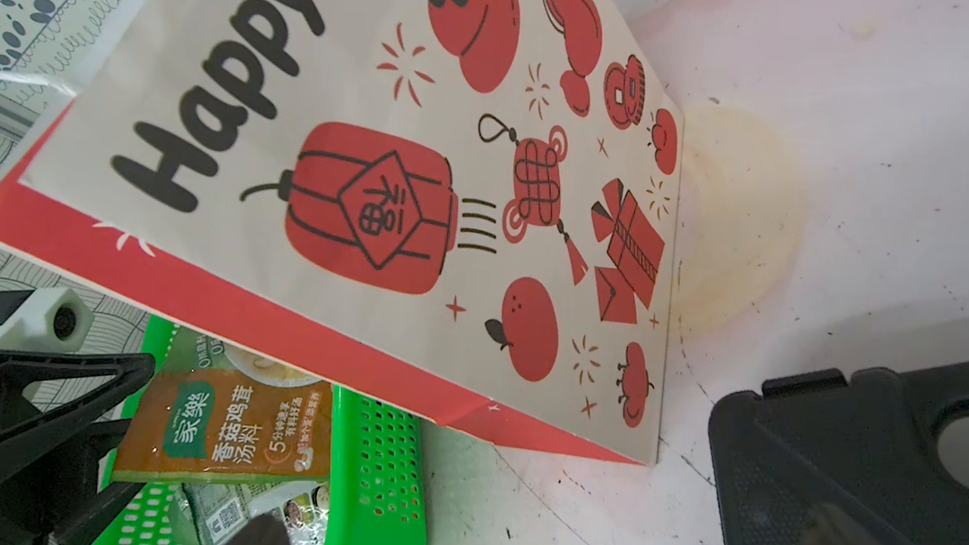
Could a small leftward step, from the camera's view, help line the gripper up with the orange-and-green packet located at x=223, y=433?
yes
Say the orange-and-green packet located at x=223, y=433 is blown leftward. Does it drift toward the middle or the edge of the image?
the edge
